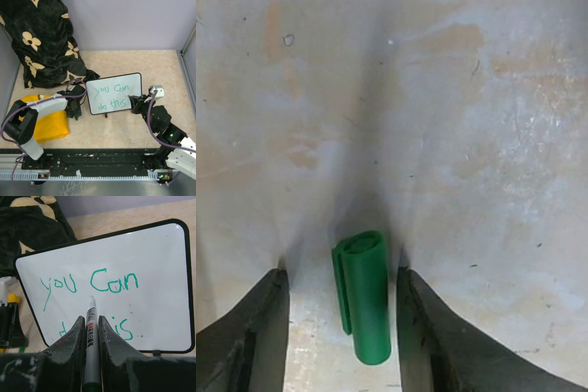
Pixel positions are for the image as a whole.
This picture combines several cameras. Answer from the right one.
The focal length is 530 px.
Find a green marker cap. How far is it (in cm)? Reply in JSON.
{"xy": [362, 297], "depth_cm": 14.2}
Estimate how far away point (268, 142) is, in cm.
13.1
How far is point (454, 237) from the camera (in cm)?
14.3
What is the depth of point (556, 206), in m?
0.14
